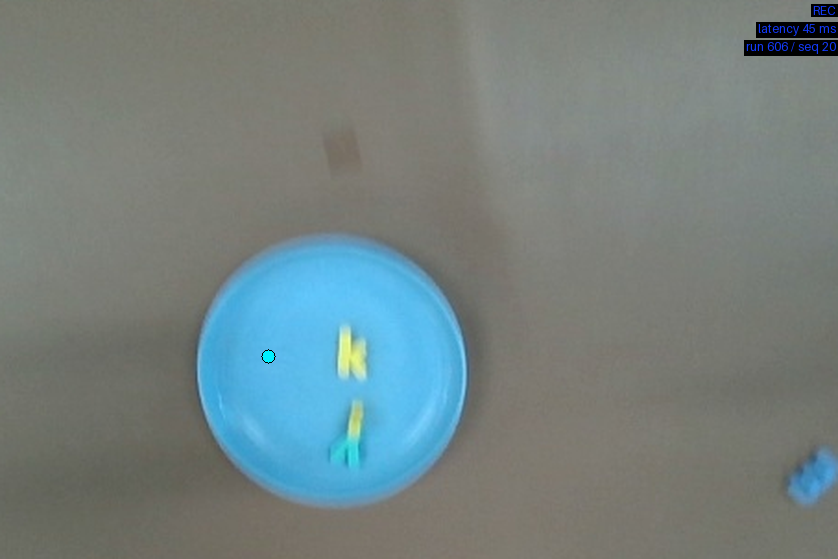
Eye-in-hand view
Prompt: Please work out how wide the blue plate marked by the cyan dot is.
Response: It measures about 200 mm.

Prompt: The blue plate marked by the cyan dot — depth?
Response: 544 mm from the camera.

